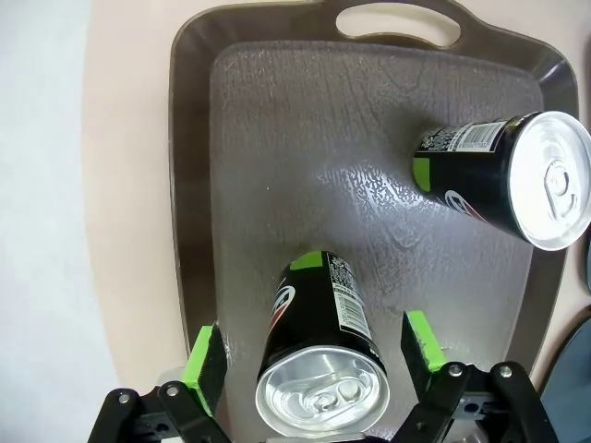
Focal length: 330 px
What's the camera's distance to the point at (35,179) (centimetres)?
about 22.3 cm

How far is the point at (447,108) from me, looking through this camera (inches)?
about 8.0 in

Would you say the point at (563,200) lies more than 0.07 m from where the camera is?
yep

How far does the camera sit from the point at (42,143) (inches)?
about 8.5 in

